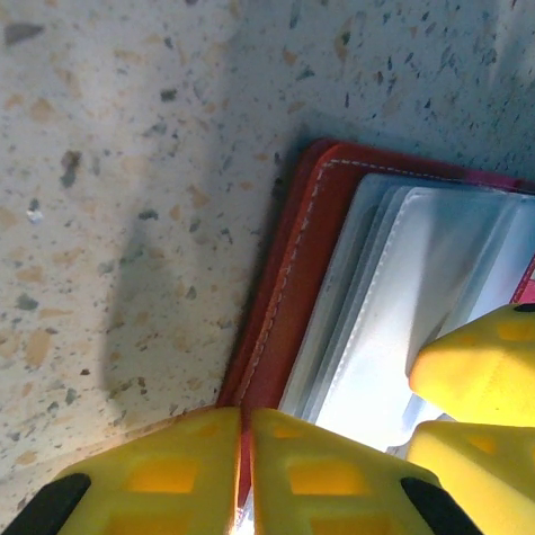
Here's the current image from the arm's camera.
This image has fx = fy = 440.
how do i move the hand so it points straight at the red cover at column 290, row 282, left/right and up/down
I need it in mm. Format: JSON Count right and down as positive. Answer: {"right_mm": 8, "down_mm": -34}
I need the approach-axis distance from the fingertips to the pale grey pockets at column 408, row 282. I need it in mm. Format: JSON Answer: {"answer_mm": 23}
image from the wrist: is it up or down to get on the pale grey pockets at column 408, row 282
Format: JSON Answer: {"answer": "up"}
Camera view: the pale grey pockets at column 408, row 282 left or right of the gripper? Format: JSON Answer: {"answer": "right"}
